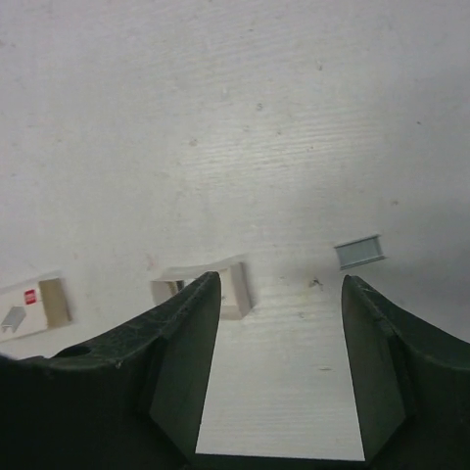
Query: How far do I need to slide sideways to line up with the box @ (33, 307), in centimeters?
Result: 15.4 cm left.
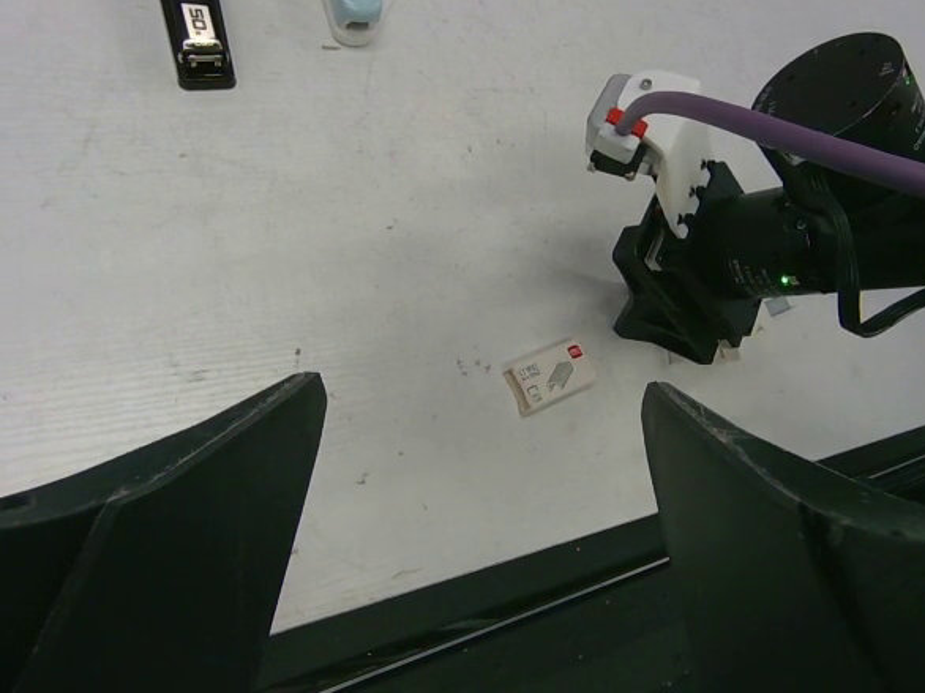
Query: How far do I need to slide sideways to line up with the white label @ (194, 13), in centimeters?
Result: 17.2 cm left.
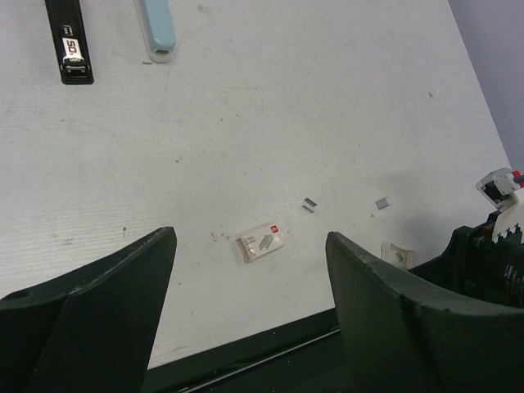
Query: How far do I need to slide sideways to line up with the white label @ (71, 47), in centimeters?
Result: 19.3 cm left.
